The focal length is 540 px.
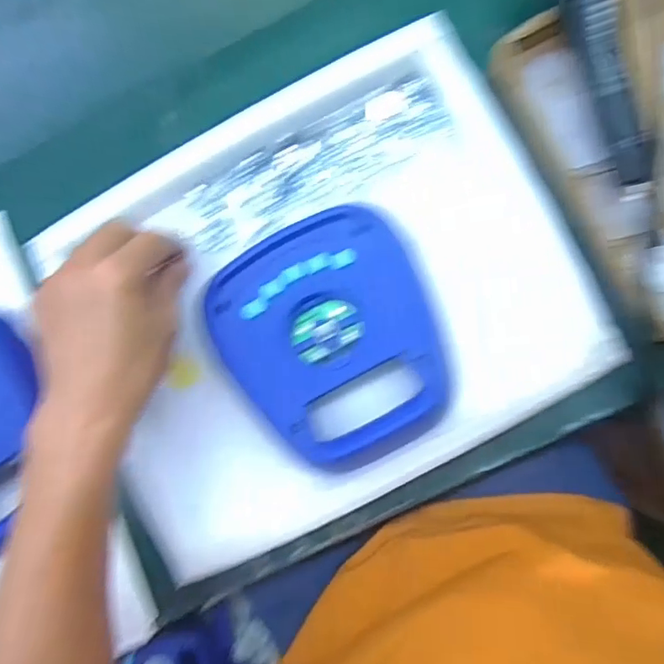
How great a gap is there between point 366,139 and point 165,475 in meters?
0.30

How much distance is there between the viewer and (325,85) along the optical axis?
0.41 metres

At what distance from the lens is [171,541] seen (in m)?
0.39

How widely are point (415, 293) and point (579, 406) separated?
0.485 ft

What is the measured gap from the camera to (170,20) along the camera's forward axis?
556 mm

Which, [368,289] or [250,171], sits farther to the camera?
[250,171]

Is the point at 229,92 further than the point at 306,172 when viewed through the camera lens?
Yes

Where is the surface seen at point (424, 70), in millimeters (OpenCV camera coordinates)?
(69, -196, 403)

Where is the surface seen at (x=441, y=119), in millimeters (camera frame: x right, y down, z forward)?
(83, -160, 405)

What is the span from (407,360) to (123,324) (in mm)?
191

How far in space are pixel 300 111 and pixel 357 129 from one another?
47 millimetres

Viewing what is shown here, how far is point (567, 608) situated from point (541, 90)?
0.39 m

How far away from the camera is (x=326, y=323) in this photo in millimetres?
384

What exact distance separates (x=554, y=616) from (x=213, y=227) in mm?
395

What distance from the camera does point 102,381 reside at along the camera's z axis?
1.054 feet

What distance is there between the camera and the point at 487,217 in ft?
1.33

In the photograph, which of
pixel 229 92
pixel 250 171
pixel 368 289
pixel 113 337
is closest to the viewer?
pixel 113 337

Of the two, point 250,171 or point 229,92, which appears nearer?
point 250,171

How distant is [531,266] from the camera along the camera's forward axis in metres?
0.40

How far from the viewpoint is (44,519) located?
1.032ft

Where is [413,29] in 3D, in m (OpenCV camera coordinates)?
(0.059, -0.219, 0.390)

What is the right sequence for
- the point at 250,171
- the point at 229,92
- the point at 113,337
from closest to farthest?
the point at 113,337, the point at 250,171, the point at 229,92

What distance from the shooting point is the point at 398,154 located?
0.41m
